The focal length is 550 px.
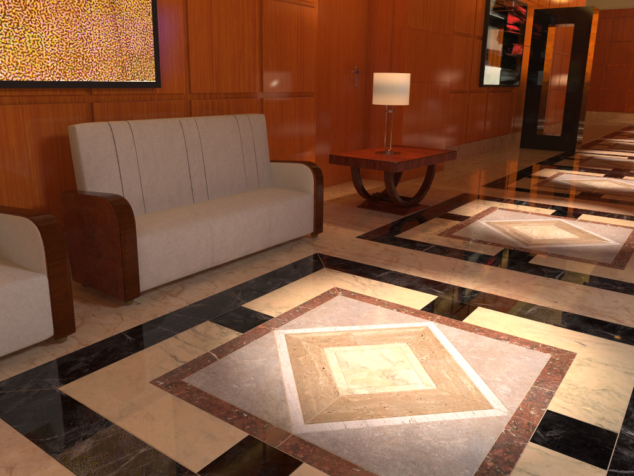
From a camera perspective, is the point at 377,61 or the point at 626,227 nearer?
the point at 626,227

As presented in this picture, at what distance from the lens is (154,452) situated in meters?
1.81

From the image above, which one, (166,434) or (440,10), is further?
(440,10)

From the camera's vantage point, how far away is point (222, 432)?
192 cm

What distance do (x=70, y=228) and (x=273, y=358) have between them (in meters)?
1.48

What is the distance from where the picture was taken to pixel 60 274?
2450mm

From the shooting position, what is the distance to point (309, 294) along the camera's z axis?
3.16m

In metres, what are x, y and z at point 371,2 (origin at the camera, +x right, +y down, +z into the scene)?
(0.64, -2.50, 6.42)

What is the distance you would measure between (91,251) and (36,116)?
2.84ft

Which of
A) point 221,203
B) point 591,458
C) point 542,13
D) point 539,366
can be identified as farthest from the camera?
point 542,13

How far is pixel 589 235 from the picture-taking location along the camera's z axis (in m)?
4.50

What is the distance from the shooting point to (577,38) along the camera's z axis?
956 cm

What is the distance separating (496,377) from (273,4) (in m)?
3.54

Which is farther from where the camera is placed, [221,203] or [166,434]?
[221,203]

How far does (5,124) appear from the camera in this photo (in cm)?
302

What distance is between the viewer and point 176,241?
3123 millimetres

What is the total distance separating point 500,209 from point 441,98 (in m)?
2.41

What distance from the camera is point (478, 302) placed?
3.09 meters

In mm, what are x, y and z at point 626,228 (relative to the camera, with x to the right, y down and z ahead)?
(2670, 107, 4736)

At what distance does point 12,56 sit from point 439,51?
531 cm

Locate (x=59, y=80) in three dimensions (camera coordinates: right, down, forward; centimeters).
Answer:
(-149, -78, 317)

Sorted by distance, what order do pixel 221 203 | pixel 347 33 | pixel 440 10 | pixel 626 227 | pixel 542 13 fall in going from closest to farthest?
1. pixel 221 203
2. pixel 626 227
3. pixel 347 33
4. pixel 440 10
5. pixel 542 13

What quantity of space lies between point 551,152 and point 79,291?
8.94m
